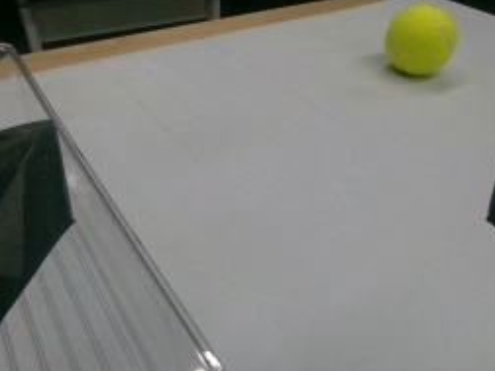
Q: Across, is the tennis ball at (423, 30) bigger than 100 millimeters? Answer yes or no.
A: No
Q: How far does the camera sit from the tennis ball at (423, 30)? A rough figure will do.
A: About 381 millimeters
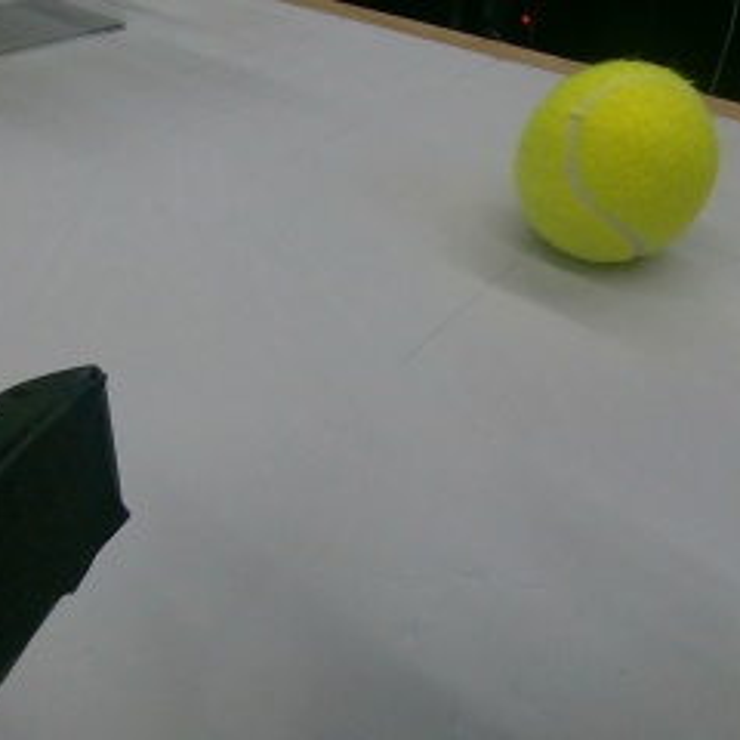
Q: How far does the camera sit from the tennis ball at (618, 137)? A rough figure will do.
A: About 200 millimeters
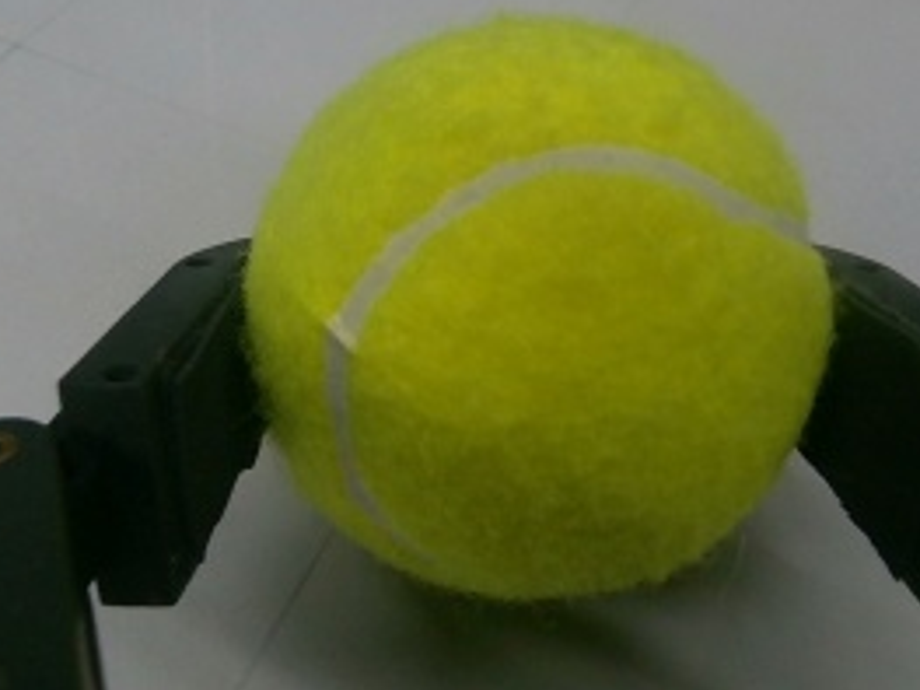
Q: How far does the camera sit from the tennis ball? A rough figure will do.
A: About 62 millimeters
